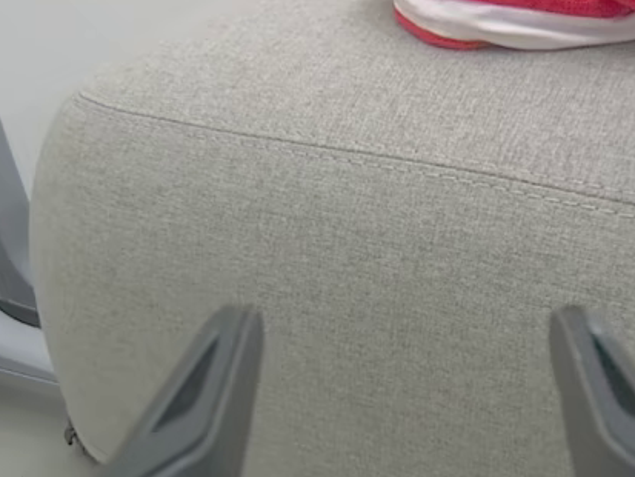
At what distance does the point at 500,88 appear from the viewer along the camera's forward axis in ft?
1.00

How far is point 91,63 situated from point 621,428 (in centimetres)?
76.2

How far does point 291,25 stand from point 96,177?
12.1 cm

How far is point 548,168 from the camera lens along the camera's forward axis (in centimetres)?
27.3

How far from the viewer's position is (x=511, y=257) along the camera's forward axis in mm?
271

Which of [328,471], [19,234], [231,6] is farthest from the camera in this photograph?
[19,234]

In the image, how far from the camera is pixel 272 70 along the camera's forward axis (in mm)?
357

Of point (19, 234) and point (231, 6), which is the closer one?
point (231, 6)

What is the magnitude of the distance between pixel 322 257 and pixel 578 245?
0.10m

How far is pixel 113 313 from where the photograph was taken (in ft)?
1.29

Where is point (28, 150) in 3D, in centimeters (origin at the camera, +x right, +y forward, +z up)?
(-25.8, 72.5, 7.9)

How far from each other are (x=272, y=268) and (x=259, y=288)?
1.2 centimetres

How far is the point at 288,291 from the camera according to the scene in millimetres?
324

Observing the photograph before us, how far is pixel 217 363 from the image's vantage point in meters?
0.10

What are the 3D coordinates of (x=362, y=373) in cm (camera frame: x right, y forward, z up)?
(1.9, 31.8, -5.7)

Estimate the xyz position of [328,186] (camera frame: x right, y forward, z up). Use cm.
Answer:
(0.5, 31.1, 2.1)

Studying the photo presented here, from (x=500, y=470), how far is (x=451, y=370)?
0.05 meters

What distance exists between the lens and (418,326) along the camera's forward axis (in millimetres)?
295

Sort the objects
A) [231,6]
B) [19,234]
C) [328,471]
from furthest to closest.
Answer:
[19,234] > [231,6] > [328,471]

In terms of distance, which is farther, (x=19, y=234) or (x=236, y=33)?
(x=19, y=234)

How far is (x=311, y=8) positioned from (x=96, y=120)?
12.4 centimetres

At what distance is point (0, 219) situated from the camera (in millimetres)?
698

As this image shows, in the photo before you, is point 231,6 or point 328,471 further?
point 231,6
